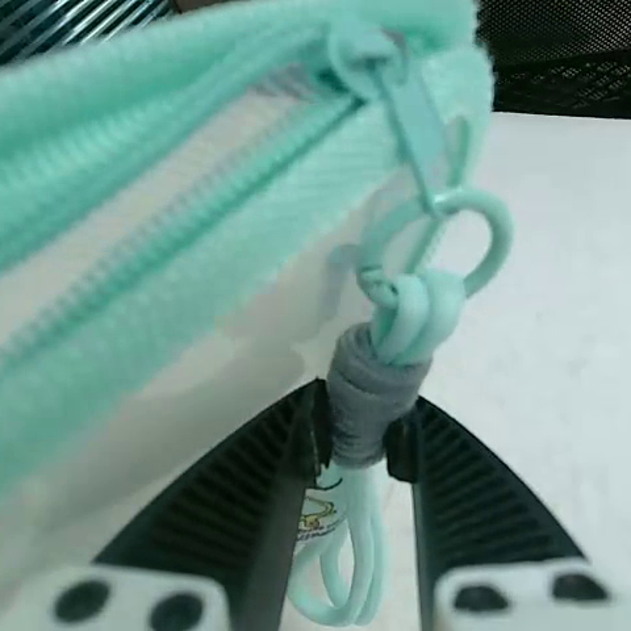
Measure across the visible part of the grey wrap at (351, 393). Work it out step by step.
Physical span ≈ 1.8 cm
Edge pixels: (327, 379), (395, 419)
Span in the image = sqrt((395 - 327)^2 + (419 - 379)^2) = 79 px
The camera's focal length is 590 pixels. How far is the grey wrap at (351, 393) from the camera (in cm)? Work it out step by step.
Distance from the camera = focal length * physical span / span in the image = 590 * 1.8 / 79 = 13.4 cm
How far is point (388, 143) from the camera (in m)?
0.110
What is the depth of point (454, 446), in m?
0.119
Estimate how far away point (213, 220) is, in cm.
10.1
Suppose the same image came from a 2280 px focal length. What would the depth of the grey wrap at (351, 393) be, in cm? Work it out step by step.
Distance from the camera = focal length * physical span / span in the image = 2280 * 1.8 / 79 = 51.9 cm
